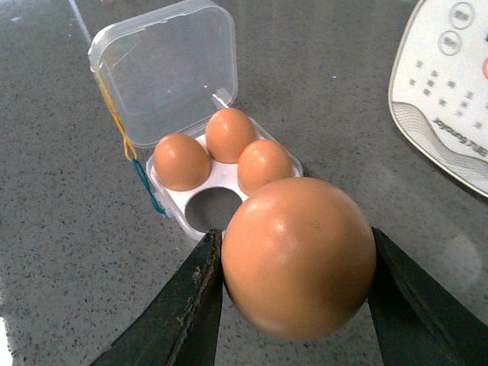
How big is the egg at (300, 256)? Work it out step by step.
Actual size ~ 3.9 cm
Edge pixels: (242, 314), (354, 203)
Size in the image = sqrt((354 - 242)**2 + (314 - 203)**2) = 158 px
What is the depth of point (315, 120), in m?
0.356
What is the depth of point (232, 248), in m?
0.084
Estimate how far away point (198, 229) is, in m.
0.237
